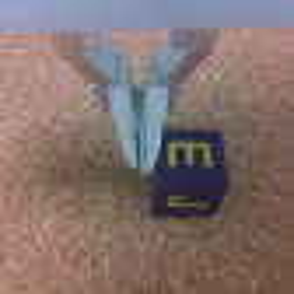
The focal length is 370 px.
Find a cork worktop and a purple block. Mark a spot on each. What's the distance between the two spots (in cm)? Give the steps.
Cork worktop: pixel (61, 229), depth ≈ 19.8 cm
Purple block: pixel (187, 180), depth ≈ 17.1 cm
Gap in the image plane ≈ 7.1 cm
Depth gap = 19.8 - 17.1 = 2.7 cm
Straight-line distance = √(gap in the image plane² + depth gap²) = √(7.1² + 2.7²) = 7.6 cm
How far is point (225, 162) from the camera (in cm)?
17.6
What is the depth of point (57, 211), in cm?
20.3
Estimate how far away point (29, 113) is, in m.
0.24
